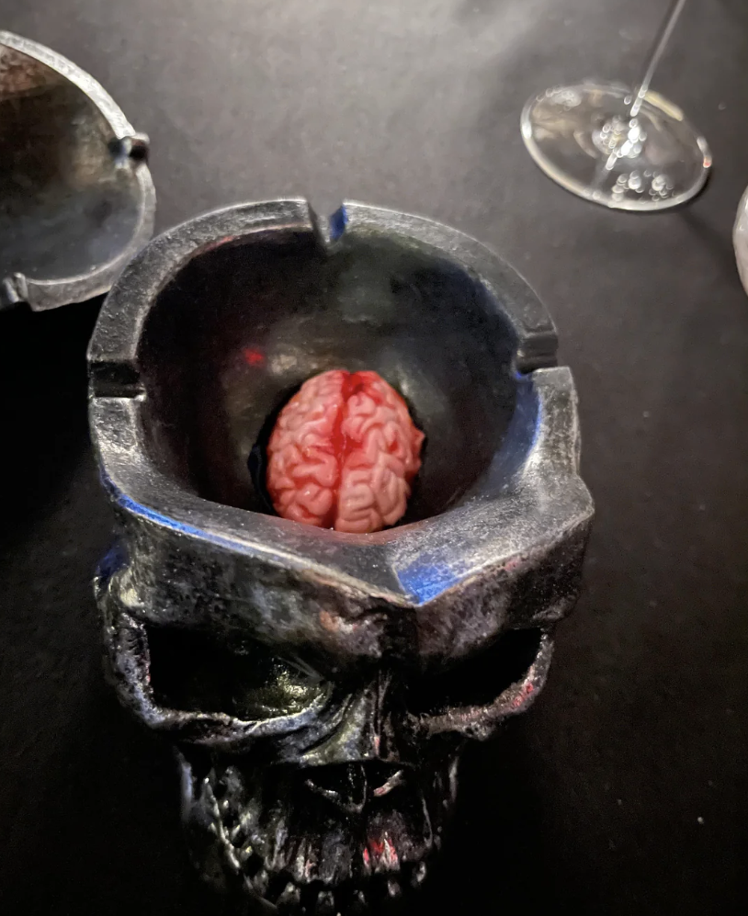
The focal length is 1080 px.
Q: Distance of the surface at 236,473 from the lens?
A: 29.5 cm
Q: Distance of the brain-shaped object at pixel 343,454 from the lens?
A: 28.9 cm
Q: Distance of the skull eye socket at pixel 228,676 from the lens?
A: 23.7 cm
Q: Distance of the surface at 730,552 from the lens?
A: 37.2 cm
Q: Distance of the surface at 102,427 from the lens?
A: 23.9 cm
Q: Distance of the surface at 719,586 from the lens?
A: 36.2 cm
